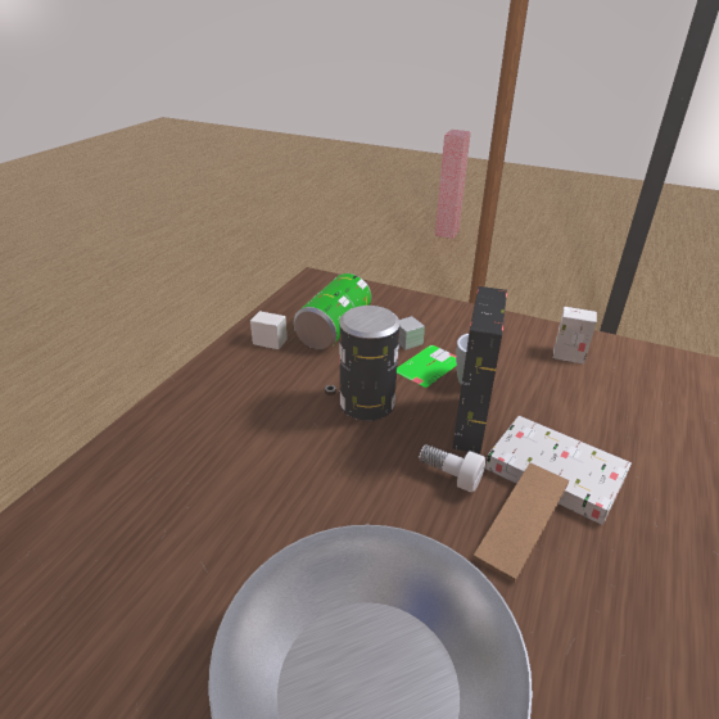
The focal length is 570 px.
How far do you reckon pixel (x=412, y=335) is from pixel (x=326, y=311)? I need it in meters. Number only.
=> 0.12
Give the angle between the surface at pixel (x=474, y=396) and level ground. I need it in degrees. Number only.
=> 90
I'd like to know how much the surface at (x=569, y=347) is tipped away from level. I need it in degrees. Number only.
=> 90
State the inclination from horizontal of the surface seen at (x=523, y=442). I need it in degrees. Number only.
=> 0
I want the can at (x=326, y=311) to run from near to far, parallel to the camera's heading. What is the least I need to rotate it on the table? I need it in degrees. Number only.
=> 25
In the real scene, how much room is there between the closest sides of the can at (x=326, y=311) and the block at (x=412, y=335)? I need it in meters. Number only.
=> 0.05
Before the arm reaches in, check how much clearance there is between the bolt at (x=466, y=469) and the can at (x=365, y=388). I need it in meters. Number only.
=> 0.08
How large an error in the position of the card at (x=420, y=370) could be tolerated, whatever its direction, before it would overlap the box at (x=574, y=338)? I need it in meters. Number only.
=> 0.12
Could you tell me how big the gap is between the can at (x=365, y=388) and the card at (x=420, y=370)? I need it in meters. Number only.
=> 0.04
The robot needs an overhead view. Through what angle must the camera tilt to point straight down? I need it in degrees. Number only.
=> 55
